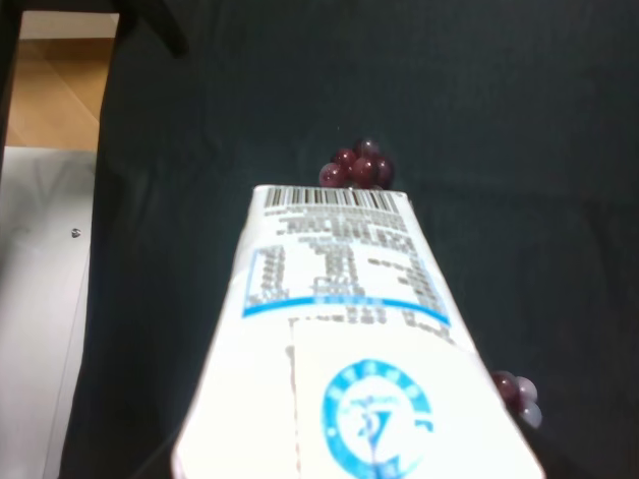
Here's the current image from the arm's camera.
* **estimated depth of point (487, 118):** 409 mm.
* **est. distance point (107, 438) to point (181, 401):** 47 mm.
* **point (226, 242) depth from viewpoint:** 388 mm.
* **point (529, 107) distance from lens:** 411 mm.
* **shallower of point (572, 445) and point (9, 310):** Point (572, 445).
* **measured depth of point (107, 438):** 367 mm.
